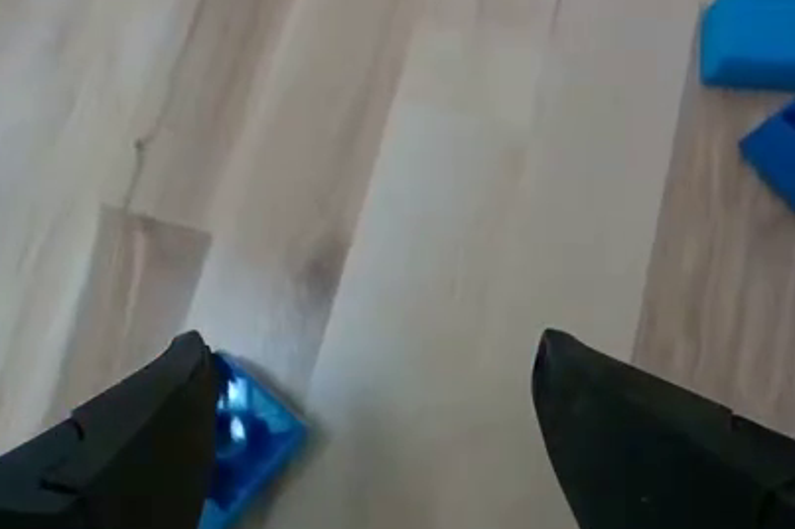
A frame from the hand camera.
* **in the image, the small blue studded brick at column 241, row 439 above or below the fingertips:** below
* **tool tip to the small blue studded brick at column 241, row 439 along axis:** 4.6 cm
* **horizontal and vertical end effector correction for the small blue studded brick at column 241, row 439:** left 3.0 cm, down 4.8 cm
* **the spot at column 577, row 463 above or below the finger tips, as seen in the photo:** below
